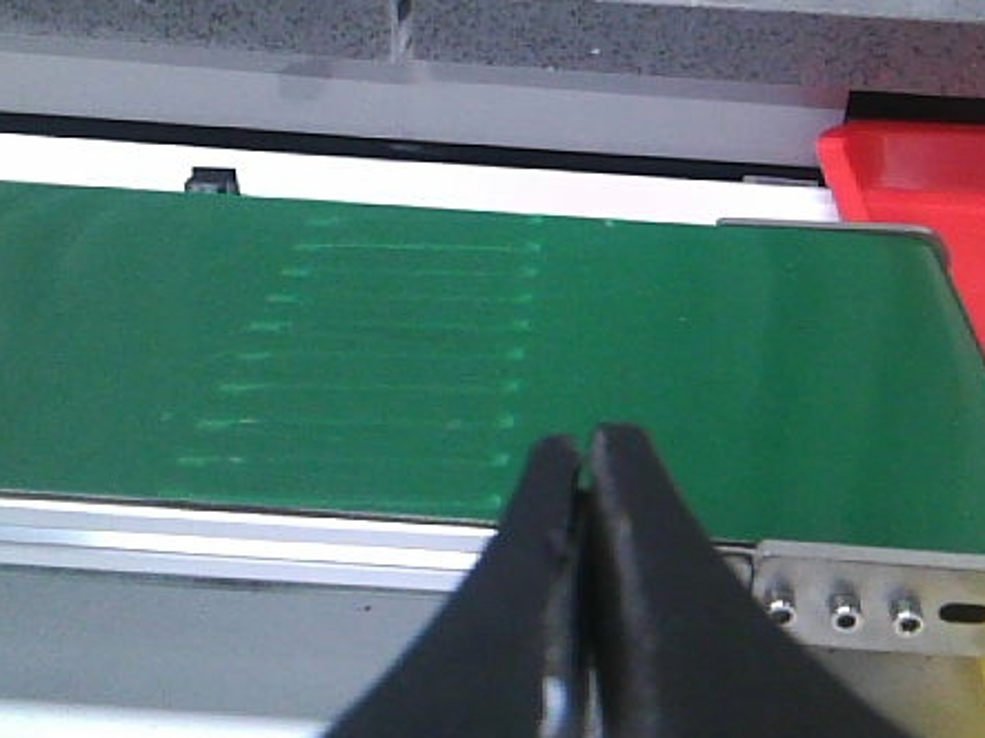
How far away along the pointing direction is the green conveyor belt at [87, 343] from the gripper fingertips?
17.6 cm from the fingertips.
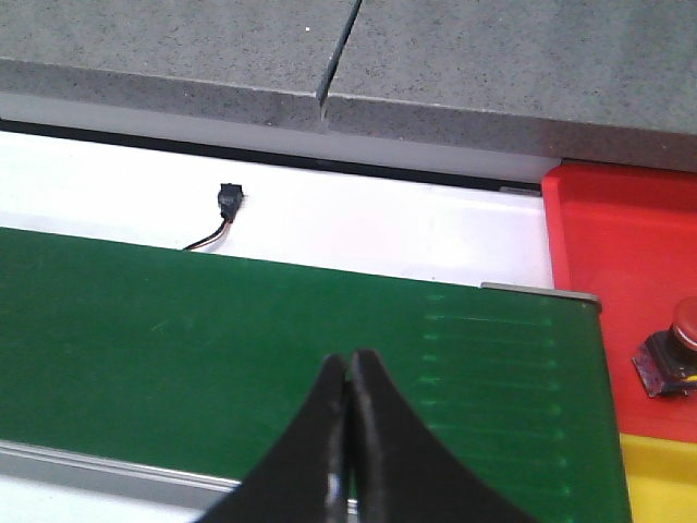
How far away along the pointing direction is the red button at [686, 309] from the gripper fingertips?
21.3 cm from the fingertips.
